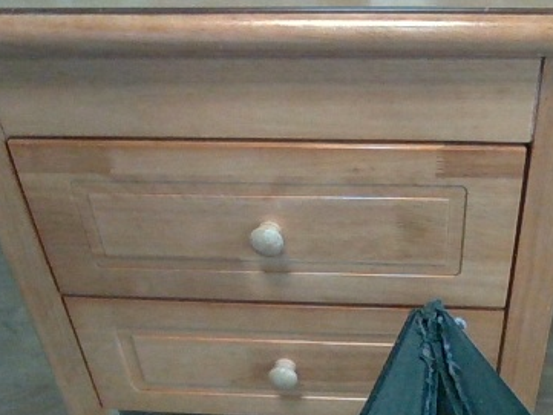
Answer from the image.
For it to be horizontally centred in the picture, the light-brown wooden drawer at (391, 225) would have to travel to the left.
The light-brown wooden drawer at (391, 225), as compared with the round knob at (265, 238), is found further to the right in the image.
